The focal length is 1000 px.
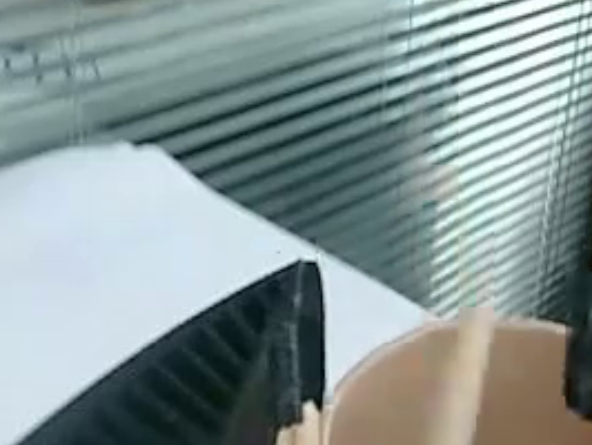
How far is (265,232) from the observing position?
0.62m

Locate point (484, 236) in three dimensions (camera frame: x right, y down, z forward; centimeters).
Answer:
(20.6, 1.6, 109.1)

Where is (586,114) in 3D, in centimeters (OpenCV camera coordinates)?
(33.4, -12.3, 112.7)

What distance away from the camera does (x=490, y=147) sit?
104.9cm

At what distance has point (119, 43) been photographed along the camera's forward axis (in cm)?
73.0

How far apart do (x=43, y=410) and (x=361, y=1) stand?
1.671 feet

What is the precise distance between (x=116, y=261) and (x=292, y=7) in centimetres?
32.3

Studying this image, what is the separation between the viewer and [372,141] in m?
0.94

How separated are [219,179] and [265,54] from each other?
0.11 m

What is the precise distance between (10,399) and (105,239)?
0.476ft

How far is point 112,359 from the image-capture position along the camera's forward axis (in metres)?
0.51

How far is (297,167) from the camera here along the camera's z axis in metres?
0.89

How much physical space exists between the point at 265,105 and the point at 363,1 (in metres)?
0.13

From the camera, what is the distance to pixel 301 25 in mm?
839

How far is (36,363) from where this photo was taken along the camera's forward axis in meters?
0.51

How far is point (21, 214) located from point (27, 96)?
0.10 m

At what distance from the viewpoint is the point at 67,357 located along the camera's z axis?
516 millimetres

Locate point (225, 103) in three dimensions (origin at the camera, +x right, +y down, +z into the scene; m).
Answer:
(-0.057, -0.097, 0.815)
